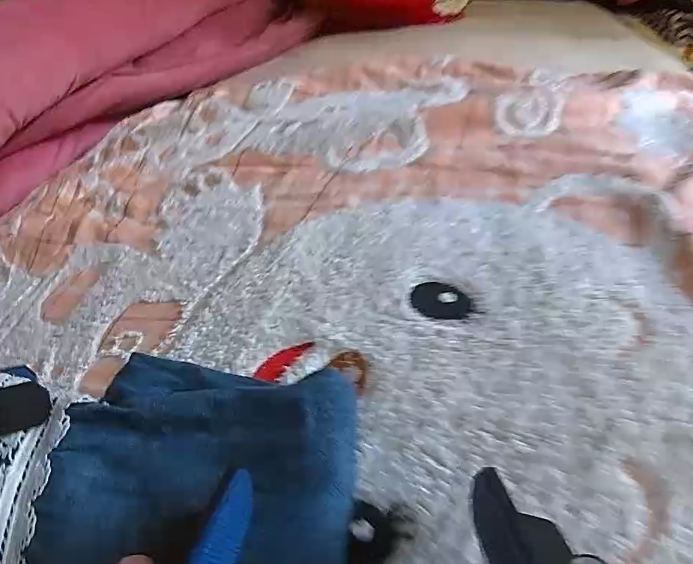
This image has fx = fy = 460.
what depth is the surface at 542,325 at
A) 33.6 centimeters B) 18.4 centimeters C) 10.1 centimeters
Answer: B
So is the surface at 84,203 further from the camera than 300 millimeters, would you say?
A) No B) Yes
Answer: B
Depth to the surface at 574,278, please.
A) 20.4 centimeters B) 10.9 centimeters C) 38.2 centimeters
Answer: A
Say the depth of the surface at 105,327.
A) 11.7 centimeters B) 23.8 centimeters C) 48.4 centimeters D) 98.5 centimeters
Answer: B
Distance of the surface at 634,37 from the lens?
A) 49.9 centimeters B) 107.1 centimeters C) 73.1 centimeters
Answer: C
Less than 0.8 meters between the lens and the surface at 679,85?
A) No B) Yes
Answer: B
